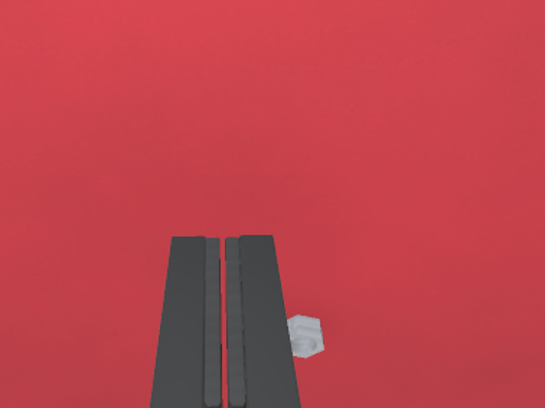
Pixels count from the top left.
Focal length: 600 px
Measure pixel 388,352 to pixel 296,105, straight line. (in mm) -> Roughly 82 mm.
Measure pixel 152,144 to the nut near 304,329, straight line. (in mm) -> Roughly 61 mm.
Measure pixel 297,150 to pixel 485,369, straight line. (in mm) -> Roughly 92 mm.
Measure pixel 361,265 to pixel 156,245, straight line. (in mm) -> Roughly 44 mm.
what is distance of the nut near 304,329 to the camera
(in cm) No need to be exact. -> I'd say 14 cm.
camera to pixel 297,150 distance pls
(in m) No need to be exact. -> Close to 0.11 m.
